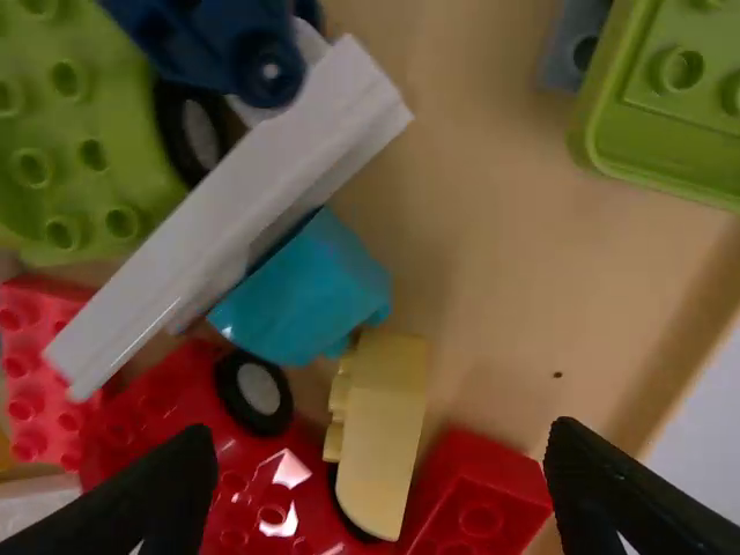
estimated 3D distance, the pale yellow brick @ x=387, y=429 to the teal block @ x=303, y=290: 3.9cm
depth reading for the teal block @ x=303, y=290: 10.6cm
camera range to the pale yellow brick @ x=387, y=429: 11.0cm
